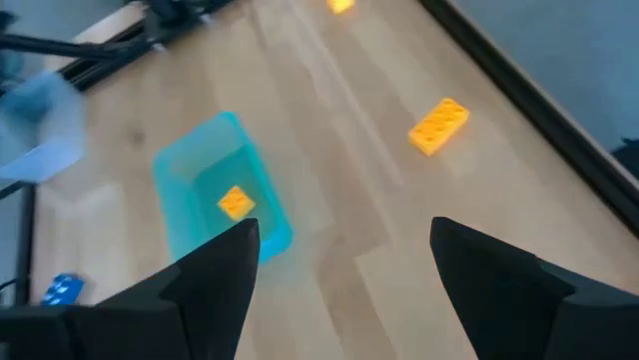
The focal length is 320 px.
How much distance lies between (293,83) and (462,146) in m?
0.257

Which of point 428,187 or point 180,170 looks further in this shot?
point 180,170

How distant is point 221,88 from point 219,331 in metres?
0.510

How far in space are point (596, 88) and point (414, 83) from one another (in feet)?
3.717

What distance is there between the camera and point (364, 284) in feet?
1.141

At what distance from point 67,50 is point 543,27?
157.1 centimetres

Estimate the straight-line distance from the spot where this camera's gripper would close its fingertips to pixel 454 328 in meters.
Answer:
0.263

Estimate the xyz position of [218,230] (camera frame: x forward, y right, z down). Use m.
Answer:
(0.428, -0.131, 0.066)

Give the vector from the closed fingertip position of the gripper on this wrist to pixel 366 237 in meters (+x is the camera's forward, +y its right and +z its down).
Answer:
(0.257, 0.046, 0.046)

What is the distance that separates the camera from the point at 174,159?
43.4 centimetres

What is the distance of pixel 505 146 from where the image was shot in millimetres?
355

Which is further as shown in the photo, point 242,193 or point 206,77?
point 206,77

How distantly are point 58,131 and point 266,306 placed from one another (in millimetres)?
478

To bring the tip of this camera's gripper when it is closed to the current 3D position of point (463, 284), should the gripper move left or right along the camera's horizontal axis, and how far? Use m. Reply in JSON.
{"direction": "right", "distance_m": 0.030}

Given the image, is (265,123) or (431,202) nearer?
(431,202)

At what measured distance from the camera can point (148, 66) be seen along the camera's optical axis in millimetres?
615

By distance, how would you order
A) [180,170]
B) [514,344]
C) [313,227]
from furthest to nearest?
[180,170] → [313,227] → [514,344]

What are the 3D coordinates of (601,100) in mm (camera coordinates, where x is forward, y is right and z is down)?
(1111, 989, -277)

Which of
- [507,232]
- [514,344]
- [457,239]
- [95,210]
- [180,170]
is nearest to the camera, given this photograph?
[514,344]

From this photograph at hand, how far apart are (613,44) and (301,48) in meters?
1.319

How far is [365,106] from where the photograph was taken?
1.415 feet

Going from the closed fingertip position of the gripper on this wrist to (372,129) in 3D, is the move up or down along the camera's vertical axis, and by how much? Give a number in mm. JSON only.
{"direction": "up", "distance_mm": 84}

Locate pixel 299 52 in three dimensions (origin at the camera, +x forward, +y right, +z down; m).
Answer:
(0.506, -0.028, -0.200)

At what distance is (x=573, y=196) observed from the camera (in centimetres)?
31.7

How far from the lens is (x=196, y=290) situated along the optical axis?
0.204ft

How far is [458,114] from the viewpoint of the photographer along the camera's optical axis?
36.5 centimetres

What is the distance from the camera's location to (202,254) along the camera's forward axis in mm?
77
